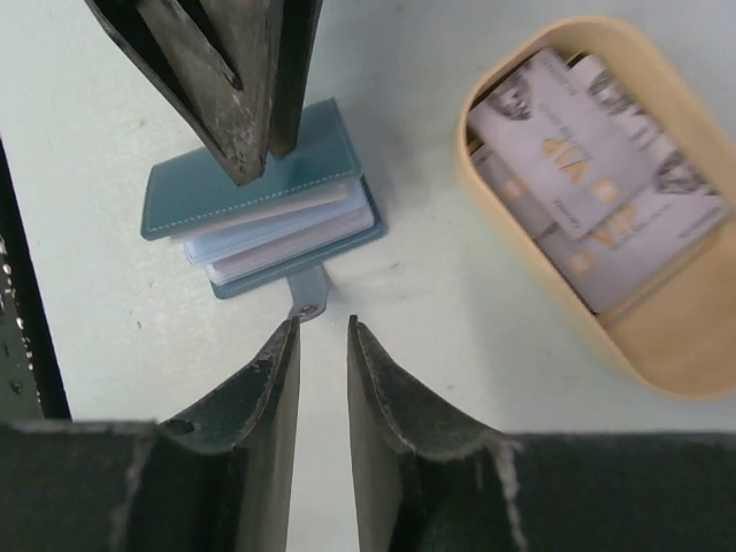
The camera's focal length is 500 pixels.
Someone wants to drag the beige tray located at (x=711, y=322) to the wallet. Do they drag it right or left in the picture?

left

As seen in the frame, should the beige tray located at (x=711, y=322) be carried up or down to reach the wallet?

up

